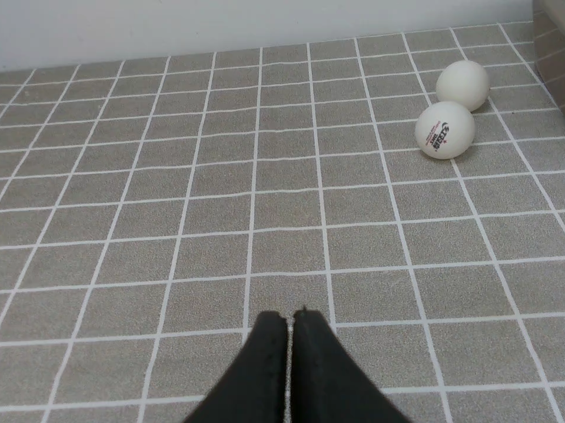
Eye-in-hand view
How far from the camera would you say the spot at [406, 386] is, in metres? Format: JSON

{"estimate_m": 0.252}

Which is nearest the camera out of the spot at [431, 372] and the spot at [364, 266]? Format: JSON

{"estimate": "spot at [431, 372]"}

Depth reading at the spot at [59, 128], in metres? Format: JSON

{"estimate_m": 0.468}

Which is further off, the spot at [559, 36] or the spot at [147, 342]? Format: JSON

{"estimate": "spot at [559, 36]"}

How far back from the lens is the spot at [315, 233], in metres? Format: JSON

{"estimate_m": 0.339}

